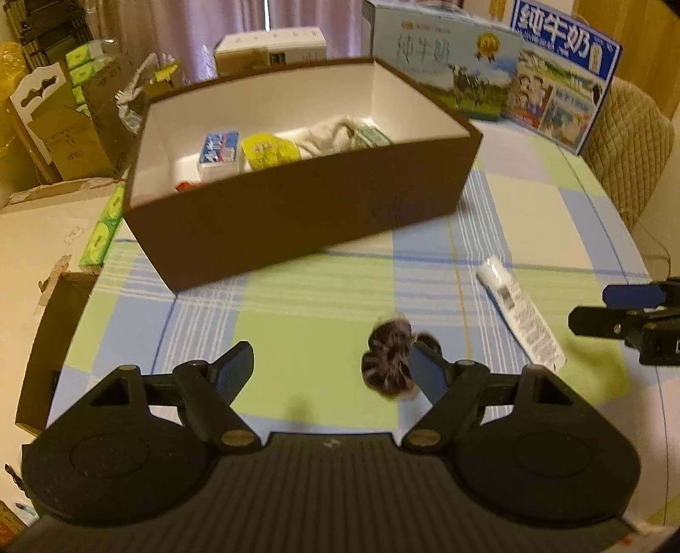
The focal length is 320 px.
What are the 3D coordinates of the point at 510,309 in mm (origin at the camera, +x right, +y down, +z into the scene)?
(177, 40, 278)

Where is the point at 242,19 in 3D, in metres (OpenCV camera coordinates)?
(-0.407, -1.132, 1.057)

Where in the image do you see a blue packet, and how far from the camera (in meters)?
(219, 151), 0.382 meters

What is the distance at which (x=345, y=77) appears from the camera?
41.6cm

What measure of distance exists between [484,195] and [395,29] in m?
0.292

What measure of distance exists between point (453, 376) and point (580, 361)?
0.283 metres

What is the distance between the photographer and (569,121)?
45.3 centimetres

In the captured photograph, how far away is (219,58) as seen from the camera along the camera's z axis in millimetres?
397

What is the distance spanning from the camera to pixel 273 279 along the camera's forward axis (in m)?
0.313

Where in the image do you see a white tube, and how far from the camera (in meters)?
[521, 315], 0.275 meters

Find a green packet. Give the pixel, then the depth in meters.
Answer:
(372,136), 0.364 meters

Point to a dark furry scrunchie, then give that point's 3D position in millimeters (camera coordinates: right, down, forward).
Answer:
[389,362], at (44, 71, 236)

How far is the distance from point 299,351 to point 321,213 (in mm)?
126

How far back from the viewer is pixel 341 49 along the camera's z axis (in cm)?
120.2

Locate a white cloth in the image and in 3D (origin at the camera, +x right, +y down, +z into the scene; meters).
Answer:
[336,132], at (0.006, -0.182, 0.393)

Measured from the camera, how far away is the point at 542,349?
0.845 feet

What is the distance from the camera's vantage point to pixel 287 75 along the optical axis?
15.16 inches

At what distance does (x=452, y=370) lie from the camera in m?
0.099

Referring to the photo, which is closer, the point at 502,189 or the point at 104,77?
the point at 502,189

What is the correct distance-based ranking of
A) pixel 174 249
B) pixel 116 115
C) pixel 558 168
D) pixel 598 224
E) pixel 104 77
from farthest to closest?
pixel 116 115 > pixel 104 77 > pixel 558 168 > pixel 598 224 > pixel 174 249

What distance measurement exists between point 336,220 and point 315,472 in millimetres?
268

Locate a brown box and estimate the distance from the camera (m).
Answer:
[298,221], 0.285 m

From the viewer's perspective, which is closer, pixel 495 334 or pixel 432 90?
pixel 495 334
